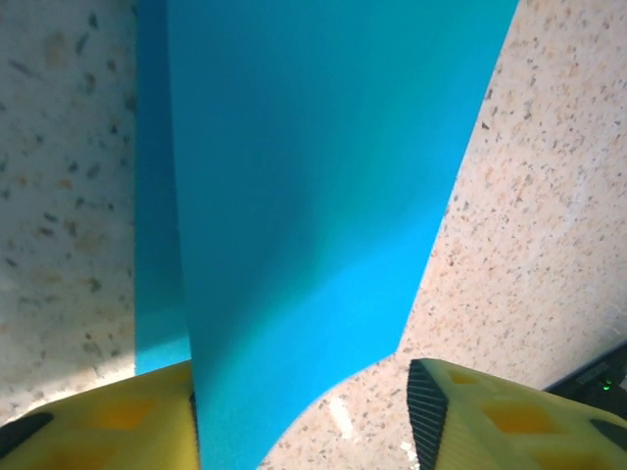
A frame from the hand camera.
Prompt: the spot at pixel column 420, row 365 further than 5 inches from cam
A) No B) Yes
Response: A

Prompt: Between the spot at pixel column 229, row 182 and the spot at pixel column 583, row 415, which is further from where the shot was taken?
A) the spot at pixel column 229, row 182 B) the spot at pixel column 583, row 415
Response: A

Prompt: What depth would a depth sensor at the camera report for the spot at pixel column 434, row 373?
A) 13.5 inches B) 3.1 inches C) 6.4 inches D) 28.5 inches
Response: B

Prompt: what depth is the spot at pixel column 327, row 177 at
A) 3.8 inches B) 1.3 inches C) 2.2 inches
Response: A

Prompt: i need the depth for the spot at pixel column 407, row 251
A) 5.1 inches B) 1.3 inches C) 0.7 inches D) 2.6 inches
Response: A

